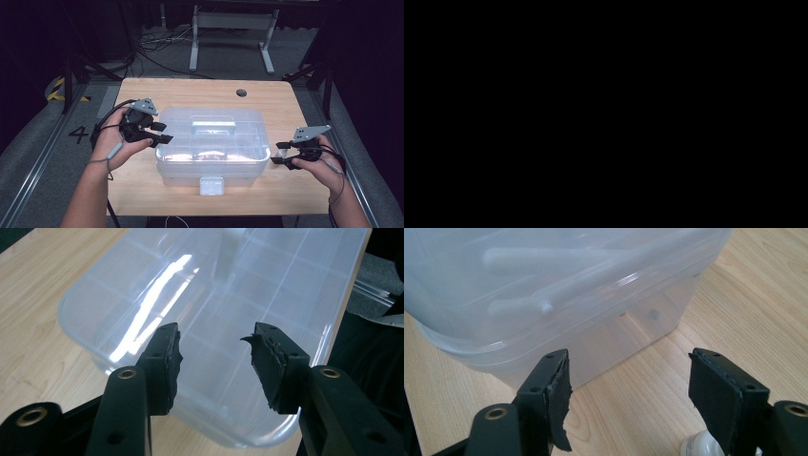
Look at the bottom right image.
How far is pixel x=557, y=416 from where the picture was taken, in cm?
It's roughly 7.9 cm from the lens.
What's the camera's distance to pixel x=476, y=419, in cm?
Roughly 6.3 cm from the viewpoint.
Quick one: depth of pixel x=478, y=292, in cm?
It's roughly 9.4 cm from the lens.
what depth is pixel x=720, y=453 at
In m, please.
It's 0.130 m away.
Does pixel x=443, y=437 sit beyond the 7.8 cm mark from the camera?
yes
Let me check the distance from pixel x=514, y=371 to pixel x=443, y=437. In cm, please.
Close to 12.6 cm.
